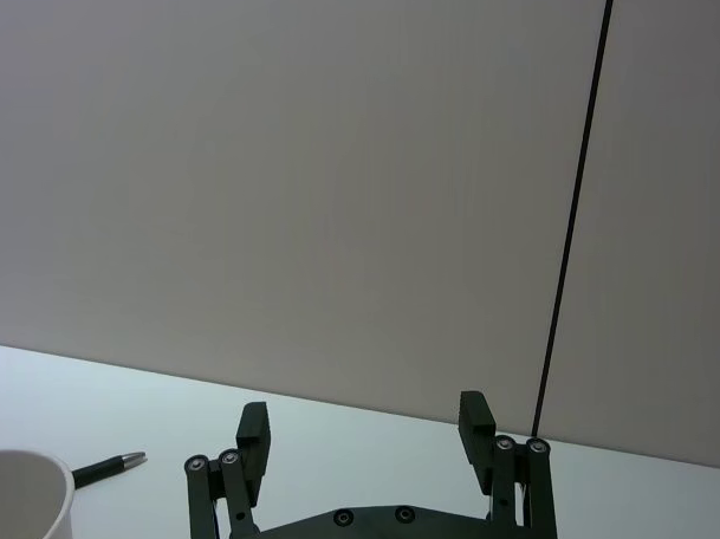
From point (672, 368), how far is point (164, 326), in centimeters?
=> 45.1 cm
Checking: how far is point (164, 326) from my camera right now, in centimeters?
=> 46.9 cm
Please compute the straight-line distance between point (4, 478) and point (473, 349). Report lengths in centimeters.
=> 31.7 cm
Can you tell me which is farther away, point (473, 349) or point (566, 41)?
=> Point (473, 349)
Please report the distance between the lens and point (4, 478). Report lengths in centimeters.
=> 20.4 cm
